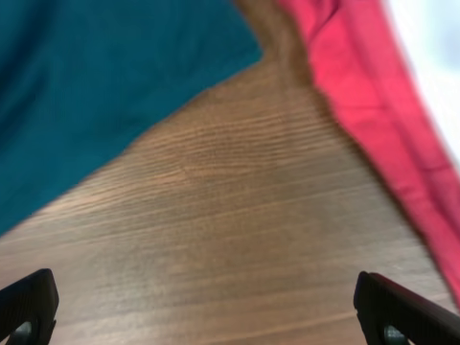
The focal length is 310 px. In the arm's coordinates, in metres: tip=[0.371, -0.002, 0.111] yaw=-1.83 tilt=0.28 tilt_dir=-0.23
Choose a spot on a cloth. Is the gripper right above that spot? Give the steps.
Cloth: at (48, 77)
Where the gripper would land: (214, 196)
Error right in the image: about -0.111 m
Error up in the image: about 0.080 m
Image right, in the arm's axes = (cos(yaw), sin(yaw)) = (cos(-1.83), sin(-1.83)) = (-0.256, -0.967)
Image up, in the arm's axes = (-sin(yaw), cos(yaw)) = (0.967, -0.256)
Move = error right * image right + error up * image up = -0.111 * (-0.256, -0.967) + 0.080 * (0.967, -0.256) = (0.106, 0.087) m
New position = tip + move = (0.371, -0.002) + (0.106, 0.087) = (0.477, 0.085) m
Distance to move = sqrt(0.106^2 + 0.087^2) = 0.137 m
Lined up (within 0.02 m)? 0.137 >= 0.02, so no
